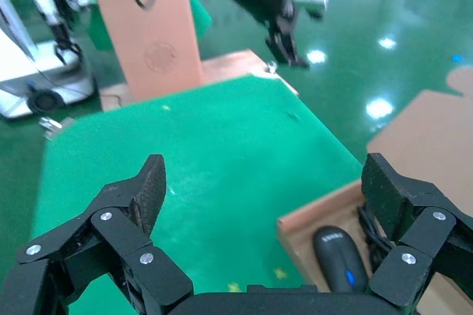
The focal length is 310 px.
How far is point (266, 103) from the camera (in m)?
0.75
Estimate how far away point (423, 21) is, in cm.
233.3
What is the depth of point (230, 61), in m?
1.96
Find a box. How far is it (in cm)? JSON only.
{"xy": [301, 224], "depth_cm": 48.1}
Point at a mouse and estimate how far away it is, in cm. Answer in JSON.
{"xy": [340, 258], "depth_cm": 43.4}
